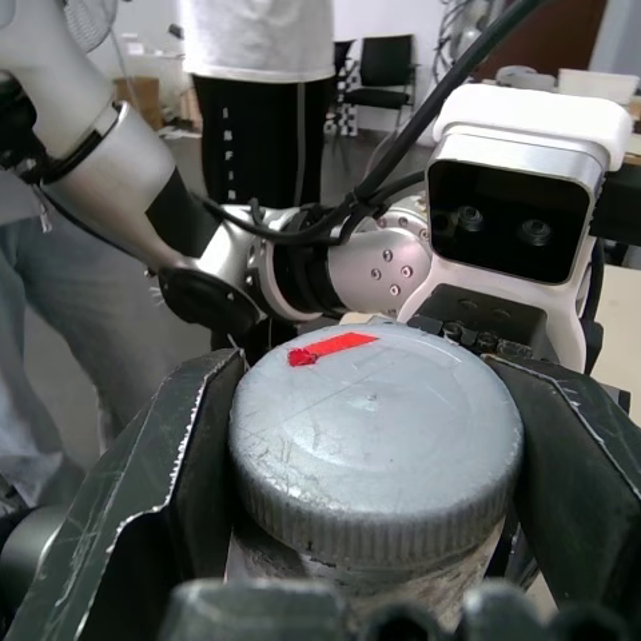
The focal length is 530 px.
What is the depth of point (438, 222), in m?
0.148
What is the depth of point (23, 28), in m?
0.229
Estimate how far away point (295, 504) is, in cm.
6.9
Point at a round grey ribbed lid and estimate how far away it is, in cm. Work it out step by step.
Position in the image: (371, 441)
Opposite edges: (230, 446), (520, 446)
Size in the image = 520 − 230 = 290 px
True size ≈ 4.3 cm
Distance = focal length × true size ÷ size in the image = 530 × 4.3 ÷ 290 = 7.9 cm
